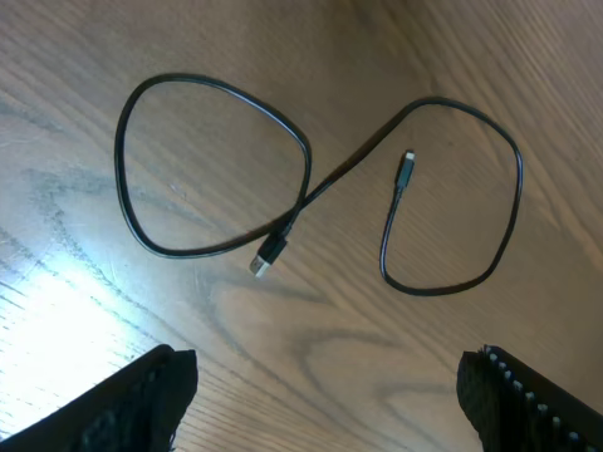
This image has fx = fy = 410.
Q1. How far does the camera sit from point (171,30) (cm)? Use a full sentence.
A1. The camera is separated from point (171,30) by 26.0 centimeters.

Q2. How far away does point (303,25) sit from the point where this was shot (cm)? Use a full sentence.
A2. The depth of point (303,25) is 28.1 centimeters.

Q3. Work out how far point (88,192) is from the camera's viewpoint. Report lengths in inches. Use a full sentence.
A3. In camera coordinates, point (88,192) has a depth of 10.5 inches.

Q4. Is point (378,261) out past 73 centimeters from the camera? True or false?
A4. False.

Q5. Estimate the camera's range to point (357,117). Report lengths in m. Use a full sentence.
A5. In this image, the depth of point (357,117) is roughly 0.305 meters.

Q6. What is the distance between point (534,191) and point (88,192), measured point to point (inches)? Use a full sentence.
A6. Between point (534,191) and point (88,192), the distance is 14.4 inches.

